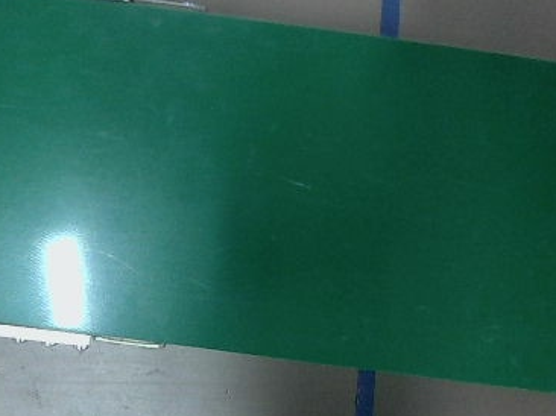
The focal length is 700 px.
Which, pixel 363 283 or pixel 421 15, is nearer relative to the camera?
pixel 363 283

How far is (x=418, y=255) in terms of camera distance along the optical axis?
12.99 inches

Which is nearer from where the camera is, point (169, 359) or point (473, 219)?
point (473, 219)

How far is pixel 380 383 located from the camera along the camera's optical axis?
0.400 metres

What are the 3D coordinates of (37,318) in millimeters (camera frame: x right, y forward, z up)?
(-110, 312, -50)

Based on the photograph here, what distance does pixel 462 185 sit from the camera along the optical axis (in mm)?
332

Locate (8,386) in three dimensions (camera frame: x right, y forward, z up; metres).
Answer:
(-0.153, 0.384, -0.101)

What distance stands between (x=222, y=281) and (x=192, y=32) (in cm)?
11.3

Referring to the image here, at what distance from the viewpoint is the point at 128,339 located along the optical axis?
31.6cm

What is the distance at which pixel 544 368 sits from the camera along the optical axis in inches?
13.20

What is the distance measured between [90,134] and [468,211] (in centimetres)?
17.7

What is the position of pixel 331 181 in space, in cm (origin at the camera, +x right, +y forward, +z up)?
(2.4, 32.6, 1.2)

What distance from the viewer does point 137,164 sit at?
31.7cm

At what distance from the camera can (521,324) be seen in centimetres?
33.4

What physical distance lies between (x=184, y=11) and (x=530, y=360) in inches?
8.92

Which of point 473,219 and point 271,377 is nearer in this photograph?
point 473,219

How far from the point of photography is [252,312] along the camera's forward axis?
322 millimetres

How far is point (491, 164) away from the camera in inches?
13.14

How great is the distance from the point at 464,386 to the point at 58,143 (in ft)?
0.852

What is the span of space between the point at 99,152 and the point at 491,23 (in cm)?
22.4
